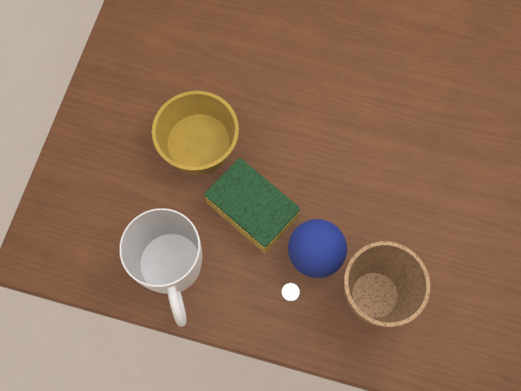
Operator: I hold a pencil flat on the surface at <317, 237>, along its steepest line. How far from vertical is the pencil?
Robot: 81 deg
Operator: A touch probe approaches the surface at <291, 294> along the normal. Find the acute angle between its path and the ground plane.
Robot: 90 deg
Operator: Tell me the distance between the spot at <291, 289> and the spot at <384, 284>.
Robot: 11 cm
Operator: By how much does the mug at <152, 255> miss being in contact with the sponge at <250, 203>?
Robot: 4 cm
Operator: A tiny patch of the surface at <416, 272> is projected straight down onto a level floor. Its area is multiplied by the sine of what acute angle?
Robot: 7 deg
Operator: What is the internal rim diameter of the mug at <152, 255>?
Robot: 8 cm
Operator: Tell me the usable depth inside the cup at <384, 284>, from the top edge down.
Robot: 7 cm
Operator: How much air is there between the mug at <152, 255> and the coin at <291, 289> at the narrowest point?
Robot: 10 cm
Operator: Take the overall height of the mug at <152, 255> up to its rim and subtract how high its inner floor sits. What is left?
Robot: 8 cm
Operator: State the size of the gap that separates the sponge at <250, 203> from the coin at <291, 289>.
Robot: 4 cm
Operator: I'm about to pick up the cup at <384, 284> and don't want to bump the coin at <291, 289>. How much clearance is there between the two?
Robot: 6 cm
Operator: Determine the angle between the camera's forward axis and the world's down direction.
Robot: 19 deg
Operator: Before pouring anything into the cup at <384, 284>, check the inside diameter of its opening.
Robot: 8 cm
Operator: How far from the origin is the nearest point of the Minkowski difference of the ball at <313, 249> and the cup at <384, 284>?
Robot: 1 cm
